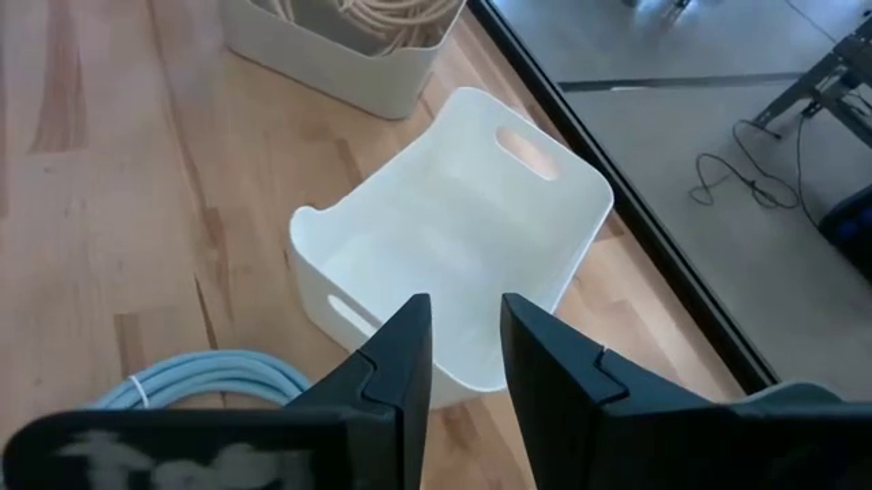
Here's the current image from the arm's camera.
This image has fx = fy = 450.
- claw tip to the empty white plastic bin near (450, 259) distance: 9 inches
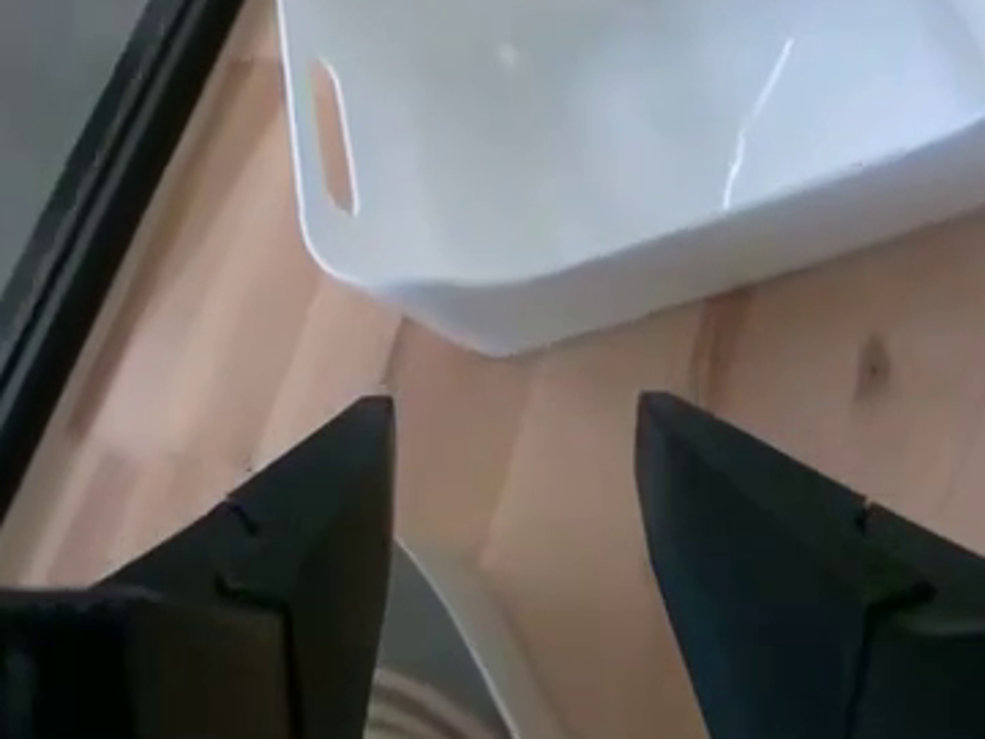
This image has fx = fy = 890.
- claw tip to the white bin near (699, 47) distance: 9 inches
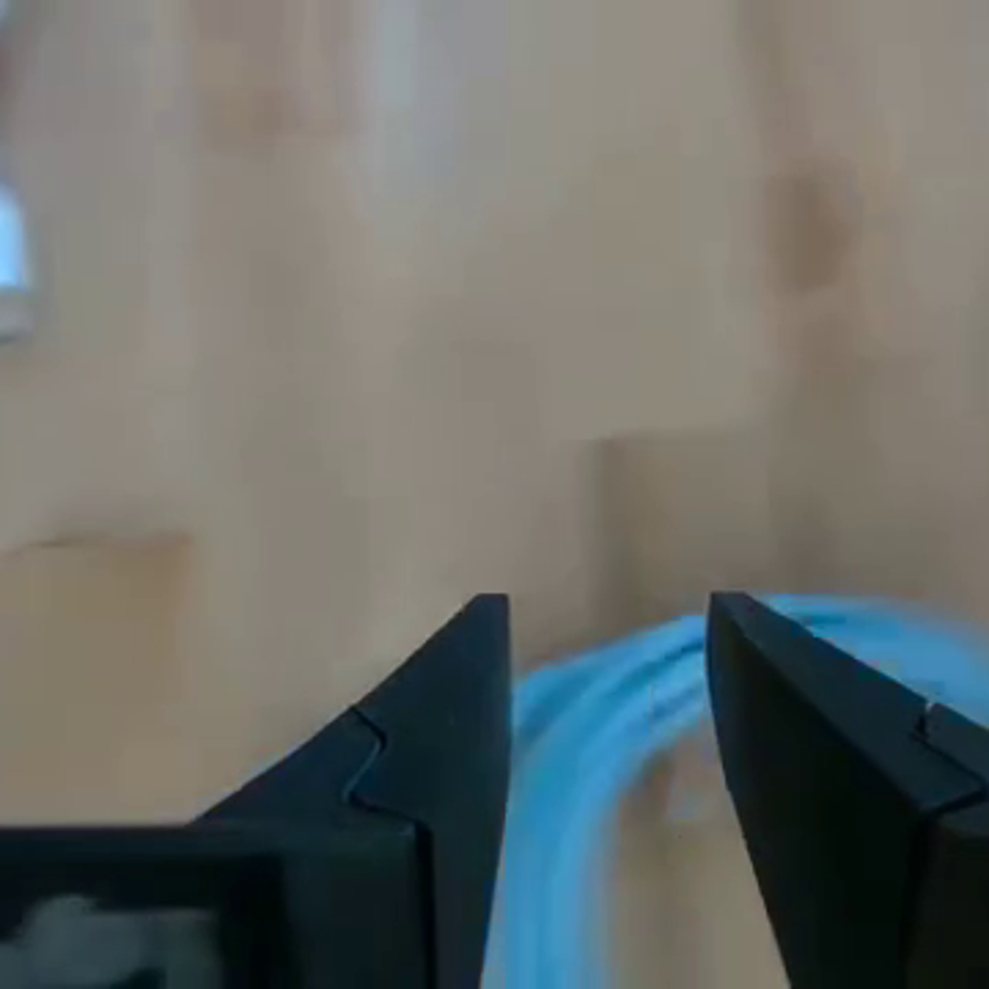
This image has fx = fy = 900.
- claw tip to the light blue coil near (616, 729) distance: 3 inches
